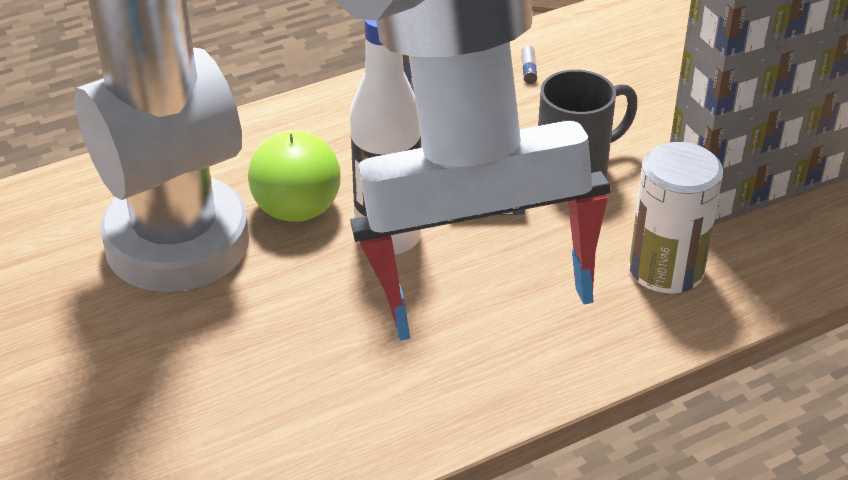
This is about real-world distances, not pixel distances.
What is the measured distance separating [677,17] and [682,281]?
44.3cm

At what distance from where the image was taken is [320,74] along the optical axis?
3.07m

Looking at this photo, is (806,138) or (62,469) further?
(806,138)

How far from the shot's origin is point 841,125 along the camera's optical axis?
4.159 feet

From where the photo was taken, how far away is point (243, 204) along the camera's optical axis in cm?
124.8

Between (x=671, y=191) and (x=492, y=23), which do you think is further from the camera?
(x=671, y=191)

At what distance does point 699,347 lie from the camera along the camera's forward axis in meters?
1.16

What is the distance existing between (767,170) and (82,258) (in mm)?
620

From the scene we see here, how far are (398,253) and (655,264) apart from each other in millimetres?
228

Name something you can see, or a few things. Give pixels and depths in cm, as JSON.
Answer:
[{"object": "can", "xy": [674, 217], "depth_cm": 114.5}]

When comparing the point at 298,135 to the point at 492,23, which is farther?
the point at 298,135

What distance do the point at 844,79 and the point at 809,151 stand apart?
0.08 metres

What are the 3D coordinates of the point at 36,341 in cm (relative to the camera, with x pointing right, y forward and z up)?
(-32.4, 116.7, -8.5)

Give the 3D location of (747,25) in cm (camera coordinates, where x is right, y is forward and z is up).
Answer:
(26.2, 112.8, 17.4)

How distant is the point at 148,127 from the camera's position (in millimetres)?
1111

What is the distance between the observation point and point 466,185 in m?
0.70

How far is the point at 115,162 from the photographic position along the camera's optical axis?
3.668 feet

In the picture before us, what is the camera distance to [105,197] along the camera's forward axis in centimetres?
130.5
